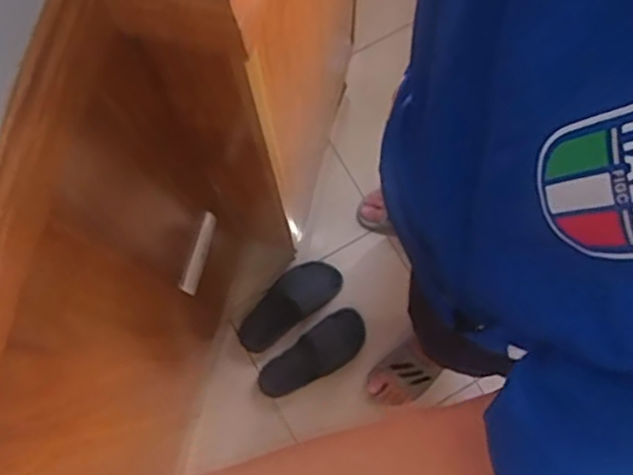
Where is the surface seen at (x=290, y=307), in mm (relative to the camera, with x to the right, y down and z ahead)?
(-54, 149, 1414)

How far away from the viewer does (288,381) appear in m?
1.41

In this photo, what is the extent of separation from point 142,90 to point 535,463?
46.0 cm

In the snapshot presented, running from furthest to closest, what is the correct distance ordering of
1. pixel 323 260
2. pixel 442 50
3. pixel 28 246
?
pixel 323 260, pixel 28 246, pixel 442 50

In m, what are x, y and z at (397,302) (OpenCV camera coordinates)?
(0.176, 0.140, 1.448)

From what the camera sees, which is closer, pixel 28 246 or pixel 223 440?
pixel 28 246

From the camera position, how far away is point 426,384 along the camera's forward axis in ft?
4.60

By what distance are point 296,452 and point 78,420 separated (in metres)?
0.38

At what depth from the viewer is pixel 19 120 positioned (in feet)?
1.48

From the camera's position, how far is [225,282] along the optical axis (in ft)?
4.50

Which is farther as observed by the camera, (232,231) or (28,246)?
(232,231)

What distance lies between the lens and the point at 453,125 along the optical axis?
15.13 inches

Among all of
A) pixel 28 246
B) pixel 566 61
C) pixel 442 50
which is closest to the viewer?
pixel 566 61

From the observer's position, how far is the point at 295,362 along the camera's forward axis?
4.634ft

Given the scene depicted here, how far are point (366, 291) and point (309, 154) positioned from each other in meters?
0.34

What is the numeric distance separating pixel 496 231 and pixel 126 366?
0.56 m

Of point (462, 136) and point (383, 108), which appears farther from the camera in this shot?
point (383, 108)

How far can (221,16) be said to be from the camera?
48.2 centimetres

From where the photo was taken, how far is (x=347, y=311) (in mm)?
1448

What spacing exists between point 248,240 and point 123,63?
805 millimetres

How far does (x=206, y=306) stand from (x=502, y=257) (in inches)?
40.77

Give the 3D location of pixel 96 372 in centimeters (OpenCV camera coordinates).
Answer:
(-23.4, 14.3, 71.7)

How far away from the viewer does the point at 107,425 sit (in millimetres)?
819
